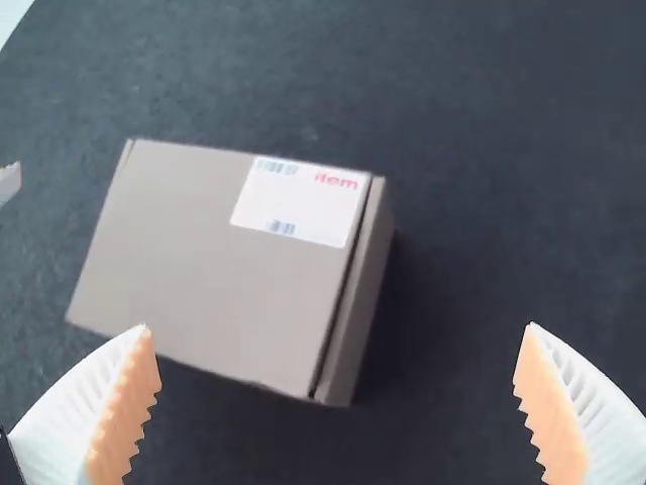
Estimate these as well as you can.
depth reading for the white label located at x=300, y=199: 30.7 cm
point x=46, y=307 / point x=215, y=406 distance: 18.5 cm
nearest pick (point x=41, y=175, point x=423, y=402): Point x=423, y=402
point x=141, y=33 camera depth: 49.1 cm
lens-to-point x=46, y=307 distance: 42.8 cm
